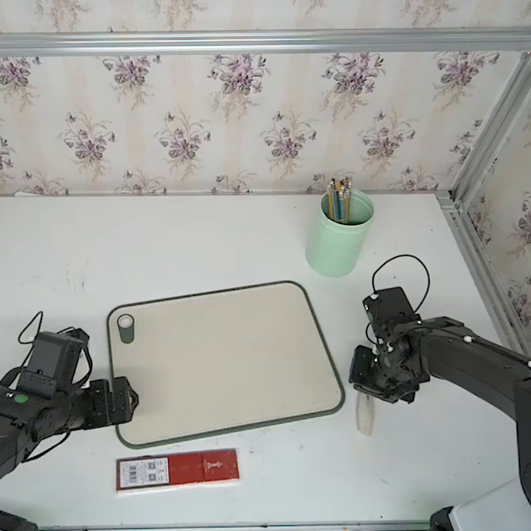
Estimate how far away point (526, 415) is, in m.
0.477
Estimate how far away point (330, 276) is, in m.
1.086
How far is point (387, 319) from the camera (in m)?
0.754
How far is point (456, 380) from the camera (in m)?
0.614
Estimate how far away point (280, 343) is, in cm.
99.2
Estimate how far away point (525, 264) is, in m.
1.069
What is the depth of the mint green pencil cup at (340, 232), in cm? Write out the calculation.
Real span ≈ 18.6 cm
Opposite edges: (326, 274), (354, 190)
Apparent span = sqrt((354 - 326)^2 + (274 - 190)^2) = 89 px
Focal length ≈ 530 px
Depth = focal length * real span / apparent span = 530 * 18.6 / 89 = 110.8 cm
